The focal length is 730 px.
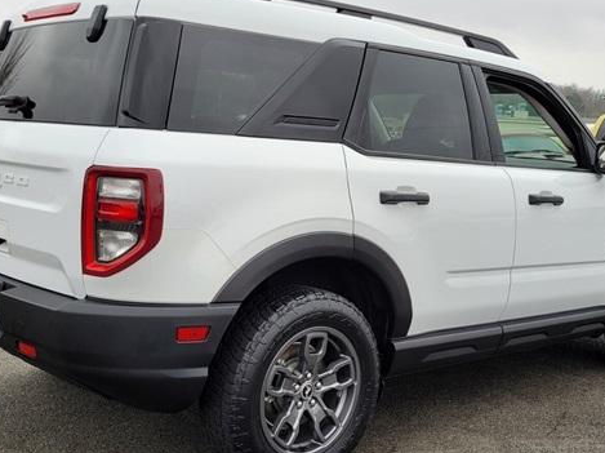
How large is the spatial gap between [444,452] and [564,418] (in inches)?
33.8

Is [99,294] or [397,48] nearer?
[99,294]

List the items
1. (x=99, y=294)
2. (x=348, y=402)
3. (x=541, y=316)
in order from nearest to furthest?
(x=99, y=294) < (x=348, y=402) < (x=541, y=316)

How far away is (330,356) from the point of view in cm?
308

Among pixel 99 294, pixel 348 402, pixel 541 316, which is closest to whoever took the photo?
pixel 99 294

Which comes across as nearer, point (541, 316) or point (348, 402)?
point (348, 402)

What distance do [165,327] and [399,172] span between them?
3.98 feet

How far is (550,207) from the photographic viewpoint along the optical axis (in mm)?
3749

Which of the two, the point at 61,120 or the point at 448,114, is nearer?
the point at 61,120

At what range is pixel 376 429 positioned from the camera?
3.59m

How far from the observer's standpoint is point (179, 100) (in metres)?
2.62

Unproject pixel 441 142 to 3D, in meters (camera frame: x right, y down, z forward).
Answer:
(0.66, -0.40, 3.42)

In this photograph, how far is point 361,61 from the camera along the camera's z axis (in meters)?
3.14

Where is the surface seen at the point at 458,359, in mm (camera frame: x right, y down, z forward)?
(748, 636, 3467)

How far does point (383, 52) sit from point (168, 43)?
3.47 feet

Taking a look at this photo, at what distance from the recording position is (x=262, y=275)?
270 cm

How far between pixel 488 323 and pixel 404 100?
1.18 m

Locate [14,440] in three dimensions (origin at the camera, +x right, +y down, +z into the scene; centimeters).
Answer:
(-129, 96, 329)

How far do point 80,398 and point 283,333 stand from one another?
5.13ft

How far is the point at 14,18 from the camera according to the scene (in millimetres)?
3345

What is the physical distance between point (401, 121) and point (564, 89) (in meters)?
1.48

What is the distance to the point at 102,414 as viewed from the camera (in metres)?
3.62

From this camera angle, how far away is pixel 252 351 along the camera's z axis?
271 cm
